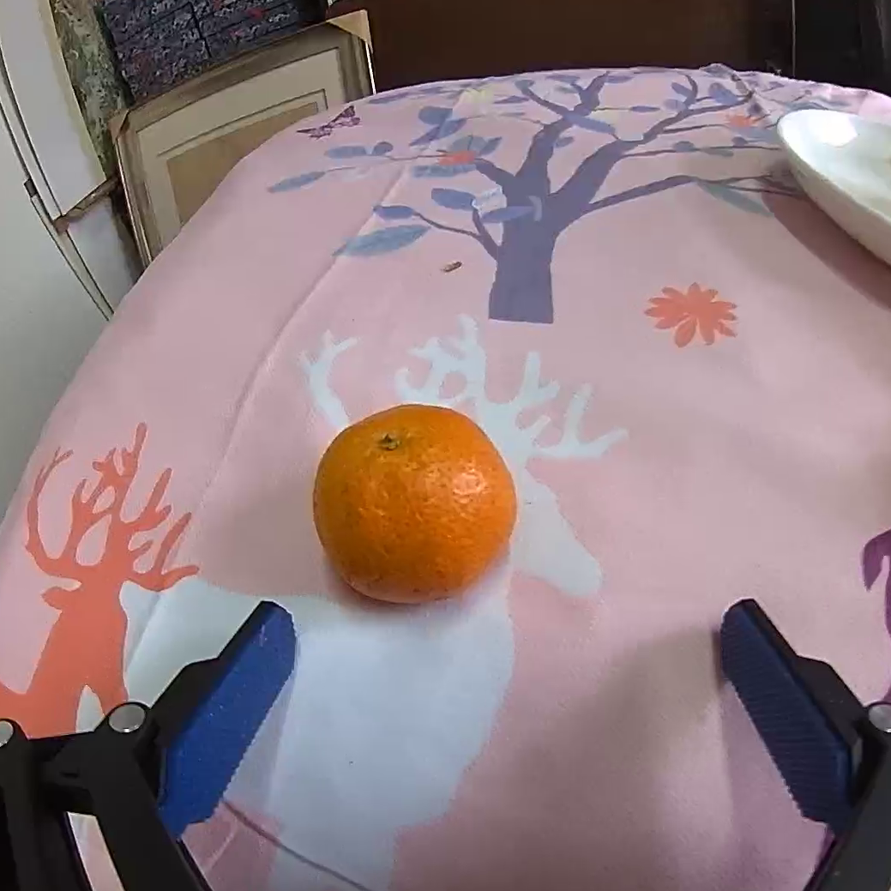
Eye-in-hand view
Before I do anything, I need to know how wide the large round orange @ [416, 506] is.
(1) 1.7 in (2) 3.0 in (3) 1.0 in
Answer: (1) 1.7 in
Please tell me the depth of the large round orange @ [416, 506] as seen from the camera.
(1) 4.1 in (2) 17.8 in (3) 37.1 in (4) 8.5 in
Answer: (1) 4.1 in
